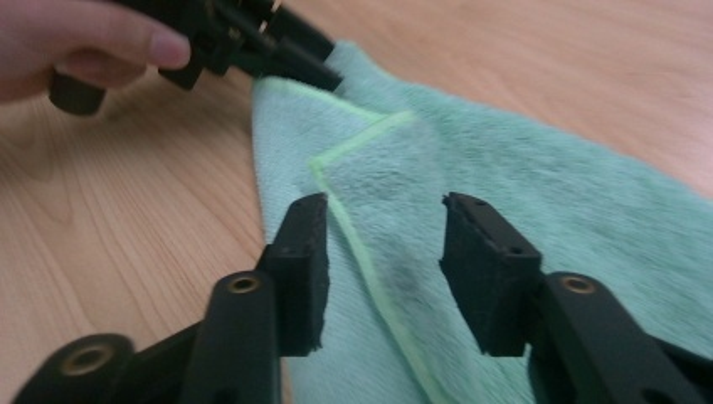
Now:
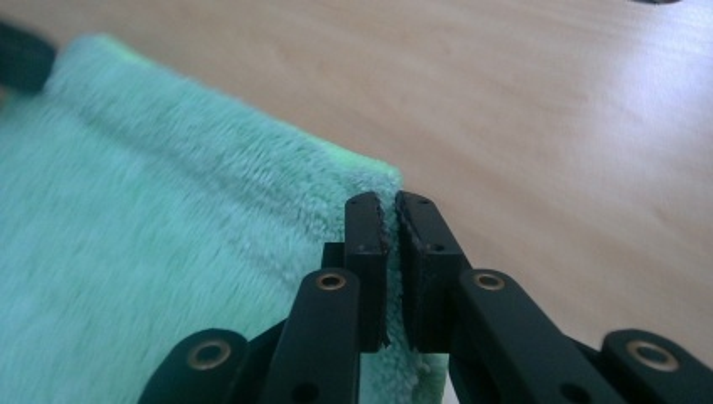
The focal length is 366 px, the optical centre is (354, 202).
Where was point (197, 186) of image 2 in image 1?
hidden
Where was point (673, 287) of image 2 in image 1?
out of view
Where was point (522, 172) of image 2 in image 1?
out of view
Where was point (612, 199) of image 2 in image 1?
out of view
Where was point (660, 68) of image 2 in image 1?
out of view
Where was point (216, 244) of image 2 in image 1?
hidden
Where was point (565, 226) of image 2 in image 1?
out of view
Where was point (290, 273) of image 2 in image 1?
hidden
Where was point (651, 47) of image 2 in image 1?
out of view
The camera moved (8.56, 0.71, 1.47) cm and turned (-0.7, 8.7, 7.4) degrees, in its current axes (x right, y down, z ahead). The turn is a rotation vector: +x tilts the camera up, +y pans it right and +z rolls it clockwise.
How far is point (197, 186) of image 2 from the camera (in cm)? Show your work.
Same point in image 1: hidden, so can't triangulate
Depth ~ 14.8 cm
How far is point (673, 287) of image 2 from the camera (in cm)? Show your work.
Same point in image 1: out of view, so can't triangulate
Depth ~ 12.7 cm
